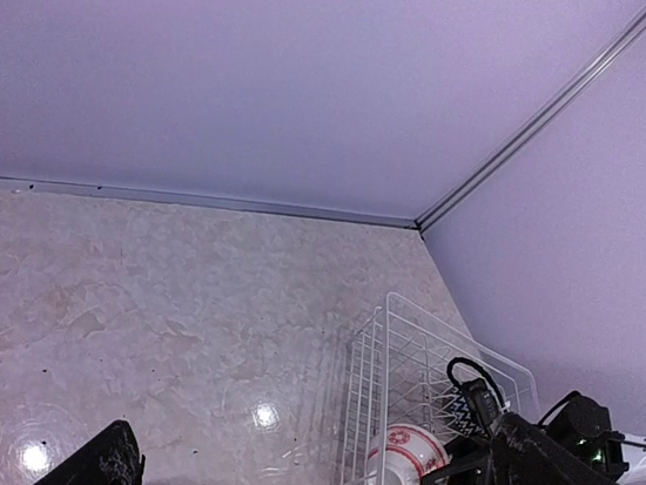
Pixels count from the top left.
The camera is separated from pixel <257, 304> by 58.9 cm.
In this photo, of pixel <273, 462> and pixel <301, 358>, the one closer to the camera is pixel <273, 462>.
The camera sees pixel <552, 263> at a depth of 82.5 cm.
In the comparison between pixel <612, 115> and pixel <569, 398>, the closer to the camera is pixel <569, 398>.
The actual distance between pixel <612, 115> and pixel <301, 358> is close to 80.3 cm.
